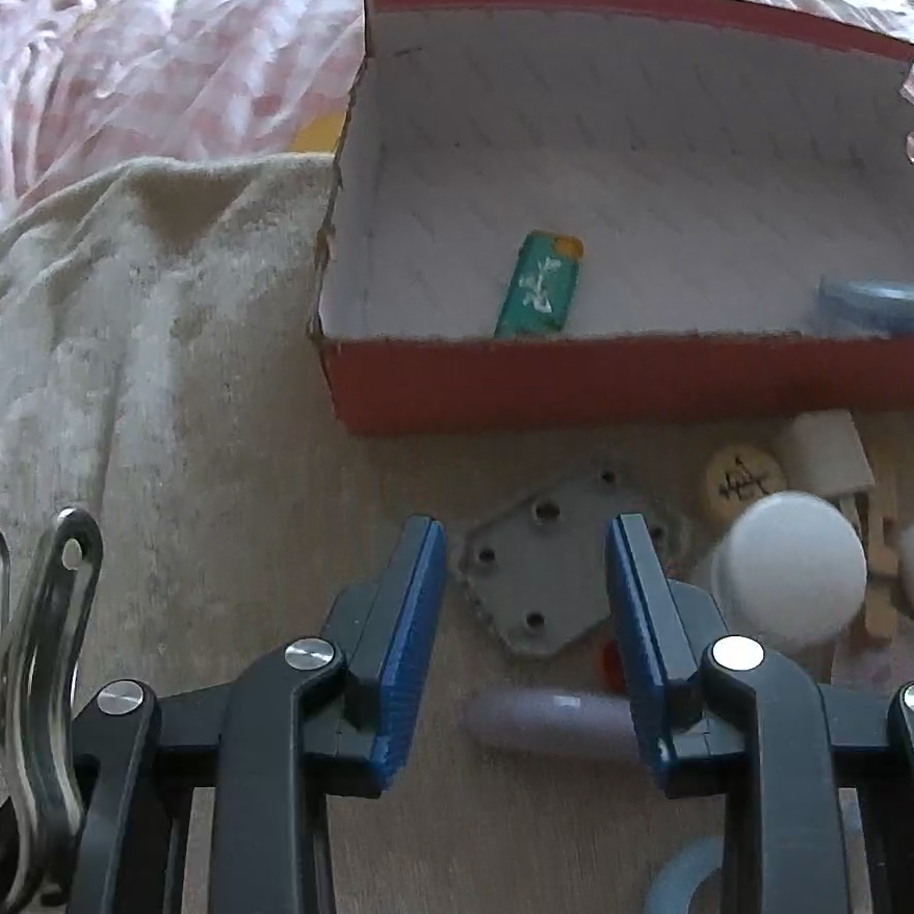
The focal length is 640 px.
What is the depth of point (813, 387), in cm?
20.2
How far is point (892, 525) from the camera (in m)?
0.185
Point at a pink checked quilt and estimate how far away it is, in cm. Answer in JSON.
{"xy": [136, 23], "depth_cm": 44.0}
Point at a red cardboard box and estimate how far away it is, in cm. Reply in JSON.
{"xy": [666, 387], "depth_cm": 19.3}
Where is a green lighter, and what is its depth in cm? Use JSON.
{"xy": [542, 285], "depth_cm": 23.3}
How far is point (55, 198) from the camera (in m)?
0.270
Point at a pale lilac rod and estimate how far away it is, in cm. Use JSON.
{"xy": [548, 722], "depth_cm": 13.9}
